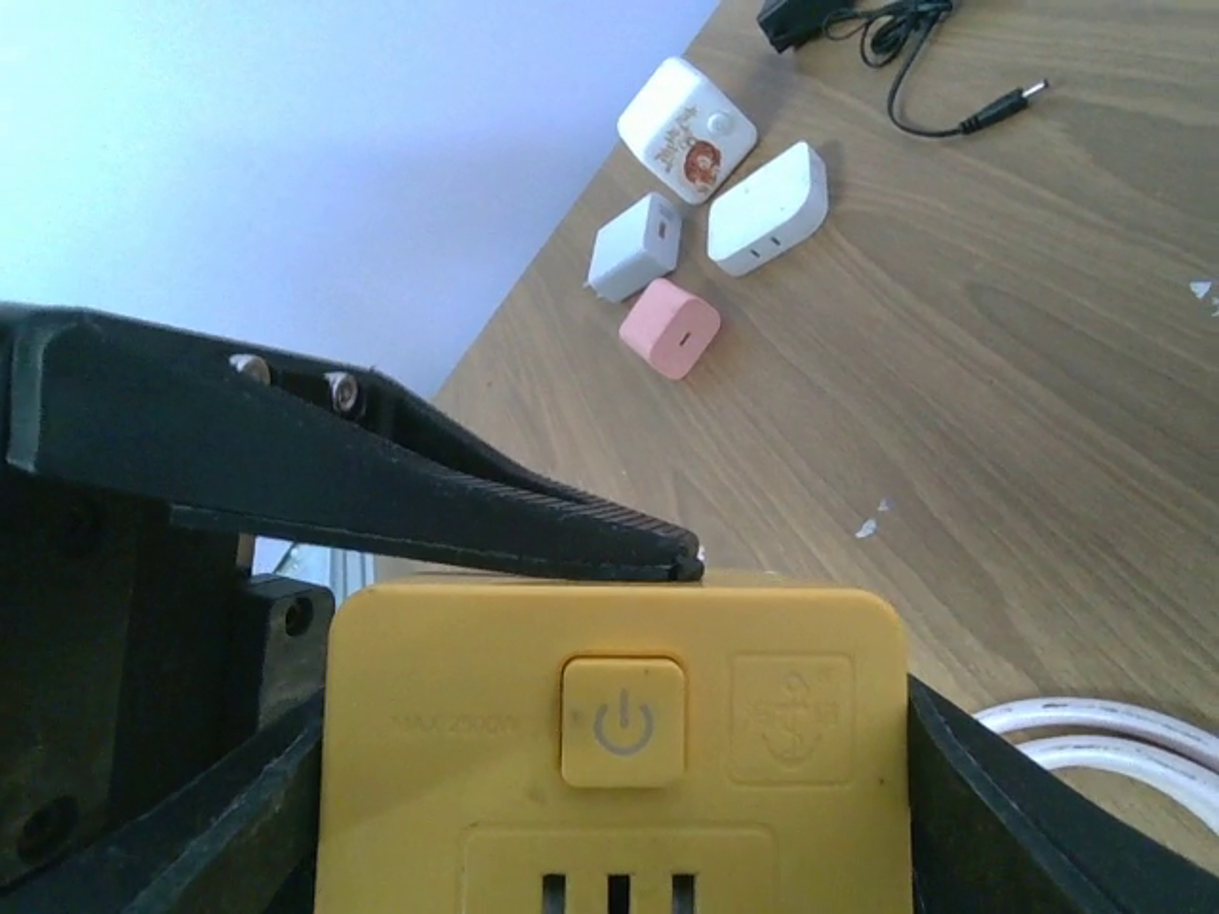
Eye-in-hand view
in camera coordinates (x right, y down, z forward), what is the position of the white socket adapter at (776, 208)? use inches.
3.2, -4.9, 14.5
